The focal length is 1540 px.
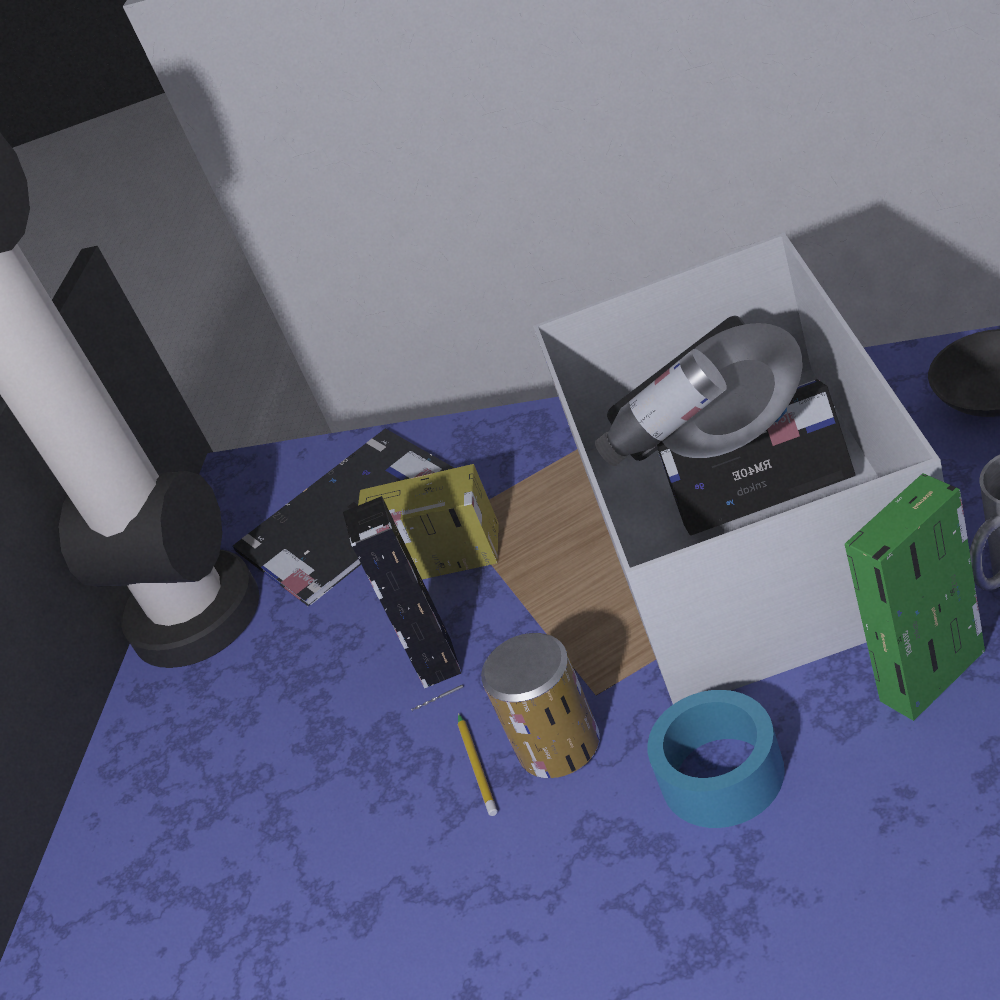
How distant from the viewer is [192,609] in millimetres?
1553

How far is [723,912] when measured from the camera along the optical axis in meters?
1.163

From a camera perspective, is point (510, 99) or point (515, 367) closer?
point (510, 99)

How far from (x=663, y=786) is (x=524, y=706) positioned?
12.7 cm

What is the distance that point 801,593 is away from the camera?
1263 mm

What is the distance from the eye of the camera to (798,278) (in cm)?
148.8

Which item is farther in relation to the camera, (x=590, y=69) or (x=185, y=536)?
(x=590, y=69)

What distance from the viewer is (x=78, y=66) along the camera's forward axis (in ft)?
15.339

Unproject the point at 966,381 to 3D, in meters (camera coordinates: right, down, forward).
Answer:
(0.457, -0.116, 1.511)

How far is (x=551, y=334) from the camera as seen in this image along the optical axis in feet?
4.975

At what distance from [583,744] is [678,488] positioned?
10.90 inches

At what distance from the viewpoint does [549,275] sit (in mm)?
2008

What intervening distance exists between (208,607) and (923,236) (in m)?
0.982

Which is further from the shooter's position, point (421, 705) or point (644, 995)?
point (421, 705)

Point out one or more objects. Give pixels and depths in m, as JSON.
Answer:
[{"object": "box", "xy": [442, 520], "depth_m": 1.493}]

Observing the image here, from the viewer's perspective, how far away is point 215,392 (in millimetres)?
3383

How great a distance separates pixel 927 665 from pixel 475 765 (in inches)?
15.37

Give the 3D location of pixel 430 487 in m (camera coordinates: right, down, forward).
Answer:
(-0.068, -0.012, 1.516)
